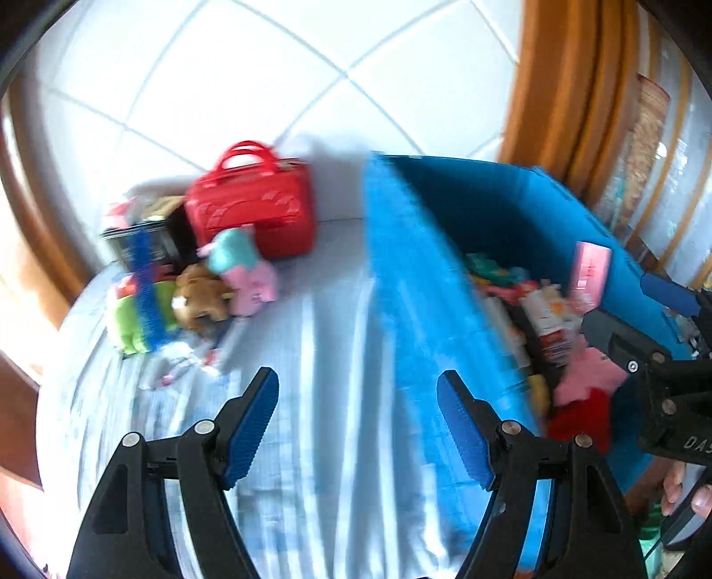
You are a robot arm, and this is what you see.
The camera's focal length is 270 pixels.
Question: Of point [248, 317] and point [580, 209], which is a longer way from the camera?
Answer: point [248, 317]

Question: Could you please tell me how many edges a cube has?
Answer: A cube has twelve edges.

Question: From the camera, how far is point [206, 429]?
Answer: approximately 0.071 m

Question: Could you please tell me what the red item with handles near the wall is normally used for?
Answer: Carrying belongings

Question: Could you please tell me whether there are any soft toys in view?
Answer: Yes, there are soft toys in view.

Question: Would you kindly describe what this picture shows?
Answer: Black gripper fingers with blue pads are seen over a shiny, light-coloured surface holding a pile of soft toys, a red bag and a large open container filled with assorted items.

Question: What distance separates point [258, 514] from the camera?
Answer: approximately 0.317 m

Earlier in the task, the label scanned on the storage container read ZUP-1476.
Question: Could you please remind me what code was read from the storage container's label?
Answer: ZUP-1476

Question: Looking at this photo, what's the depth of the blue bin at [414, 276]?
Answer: approximately 0.303 m

